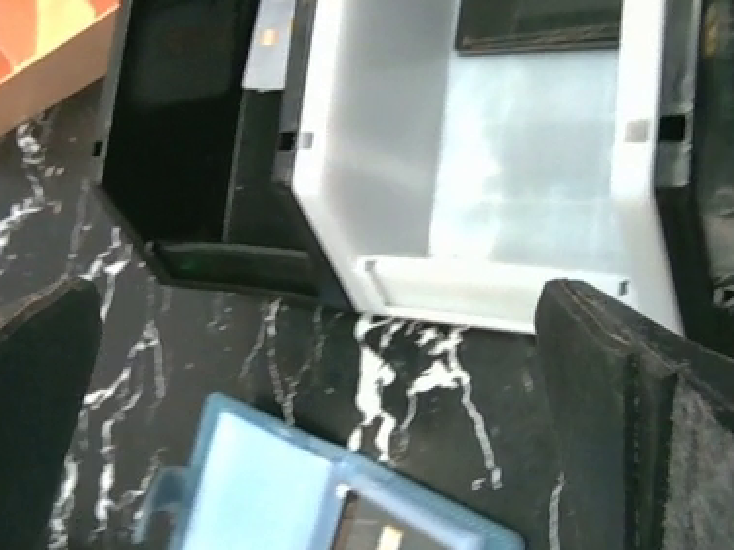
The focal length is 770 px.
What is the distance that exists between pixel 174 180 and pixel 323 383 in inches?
4.64

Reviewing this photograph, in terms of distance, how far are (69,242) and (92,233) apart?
0.024 m

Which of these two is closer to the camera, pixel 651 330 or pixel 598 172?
pixel 651 330

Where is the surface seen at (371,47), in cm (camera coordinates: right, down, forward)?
(0.2, -8.3, 27.6)

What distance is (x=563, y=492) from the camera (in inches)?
10.96

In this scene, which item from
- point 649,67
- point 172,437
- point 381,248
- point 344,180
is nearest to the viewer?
point 649,67

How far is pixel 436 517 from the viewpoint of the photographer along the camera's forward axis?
0.295 meters

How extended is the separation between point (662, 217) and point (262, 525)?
0.222m

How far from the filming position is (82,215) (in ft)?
1.535

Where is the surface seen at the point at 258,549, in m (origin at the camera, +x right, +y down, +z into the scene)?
(-0.046, 0.117, 0.339)

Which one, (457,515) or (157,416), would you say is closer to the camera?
(457,515)

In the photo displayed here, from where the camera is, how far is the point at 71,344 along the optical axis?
0.130m

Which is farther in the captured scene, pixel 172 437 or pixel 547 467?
pixel 172 437

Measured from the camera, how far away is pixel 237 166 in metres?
0.389

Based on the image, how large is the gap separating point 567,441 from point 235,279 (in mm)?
228

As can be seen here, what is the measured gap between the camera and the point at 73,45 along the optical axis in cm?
43.2

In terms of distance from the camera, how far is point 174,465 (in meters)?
0.396

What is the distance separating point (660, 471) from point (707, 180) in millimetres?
128

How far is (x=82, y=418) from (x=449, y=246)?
254 mm

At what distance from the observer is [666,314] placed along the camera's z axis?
0.226 meters

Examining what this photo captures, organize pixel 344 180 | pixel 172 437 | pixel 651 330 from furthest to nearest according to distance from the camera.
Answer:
pixel 172 437 → pixel 344 180 → pixel 651 330

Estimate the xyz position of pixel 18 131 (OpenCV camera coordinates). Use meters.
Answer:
(-0.244, -0.100, 0.525)

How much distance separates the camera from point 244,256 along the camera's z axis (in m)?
0.327
